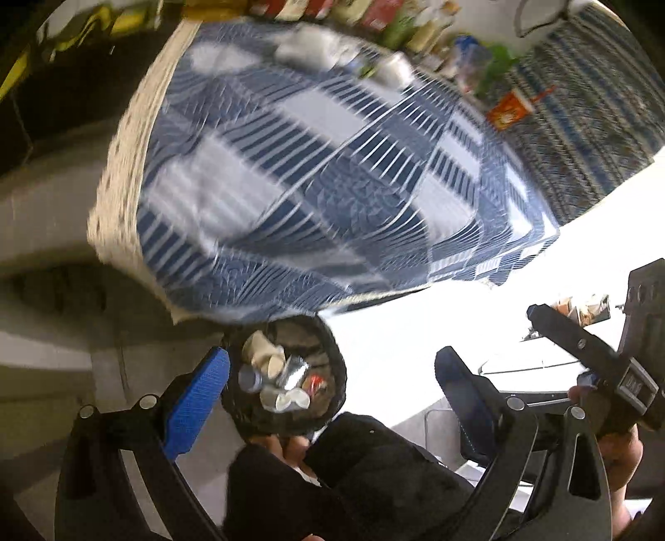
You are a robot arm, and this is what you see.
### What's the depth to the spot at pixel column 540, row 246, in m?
Approx. 0.539 m.

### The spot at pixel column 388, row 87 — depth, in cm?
Approx. 29.3 cm.

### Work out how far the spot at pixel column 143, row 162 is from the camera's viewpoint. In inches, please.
Approx. 4.8 in.

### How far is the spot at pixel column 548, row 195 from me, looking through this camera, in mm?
Approx. 521 mm.

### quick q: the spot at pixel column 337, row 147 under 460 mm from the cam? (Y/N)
Y.

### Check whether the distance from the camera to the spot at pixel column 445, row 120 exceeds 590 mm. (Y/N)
N.

